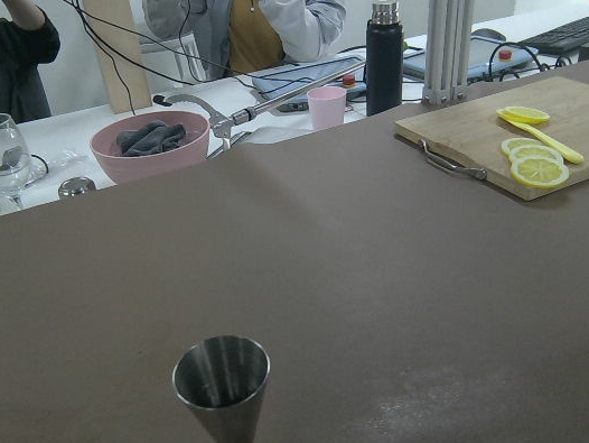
(1) i need the depth for point <464, 36>
Reply in plain English.
Solution: About 78.6 centimeters from the camera.
(2) i need the depth for point <69, 166>
Reply in plain English.
Solution: About 94.9 centimeters from the camera.
(3) i need the depth for point <106, 293>
Reply in plain English.
Solution: About 49.2 centimeters from the camera.
